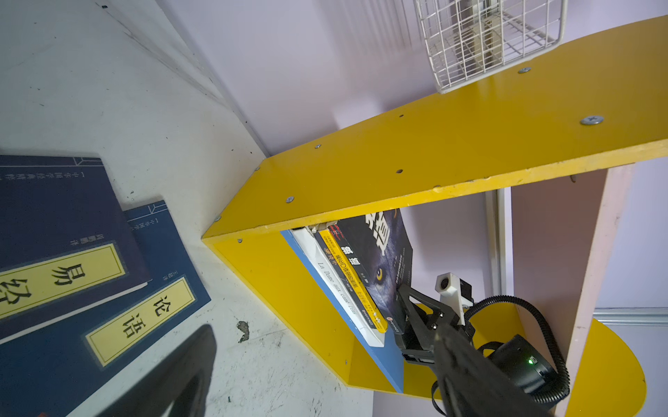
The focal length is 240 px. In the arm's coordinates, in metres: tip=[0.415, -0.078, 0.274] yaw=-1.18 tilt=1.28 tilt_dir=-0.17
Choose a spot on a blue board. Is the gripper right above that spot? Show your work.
Blue board: at (386, 355)
Spot straight below the gripper: (75, 340)
Error right in the picture ≈ 0.431 m
Error up in the picture ≈ -0.032 m
Picture right, in the arm's axes = (cos(yaw), sin(yaw)) = (cos(-1.18), sin(-1.18)) = (0.381, -0.925)
Picture up, in the arm's axes = (-sin(yaw), cos(yaw)) = (0.925, 0.381)
Move = error right * picture right + error up * picture up = 0.431 * (0.381, -0.925) + (-0.032) * (0.925, 0.381) = (0.135, -0.411) m
New position = tip + move = (0.415, -0.078) + (0.135, -0.411) = (0.550, -0.489) m
Distance to move = sqrt(0.135^2 + (-0.411)^2) = 0.433 m
Lined up (within 0.02 m)? 0.433 >= 0.02, so no
